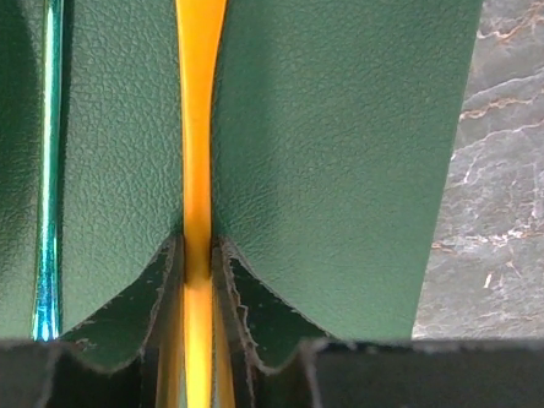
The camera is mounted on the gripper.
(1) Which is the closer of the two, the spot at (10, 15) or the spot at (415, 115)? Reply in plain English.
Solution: The spot at (10, 15) sits closer.
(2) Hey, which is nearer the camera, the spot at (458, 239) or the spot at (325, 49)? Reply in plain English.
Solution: The spot at (325, 49) is in front.
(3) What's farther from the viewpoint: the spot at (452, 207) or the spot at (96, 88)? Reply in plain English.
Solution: The spot at (452, 207) is further away.
